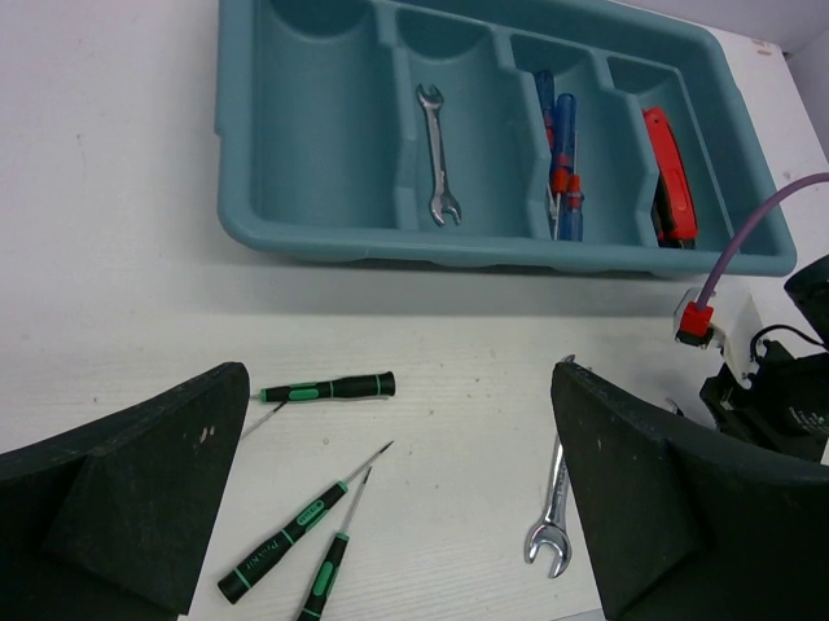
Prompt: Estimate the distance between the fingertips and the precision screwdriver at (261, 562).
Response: 238 mm

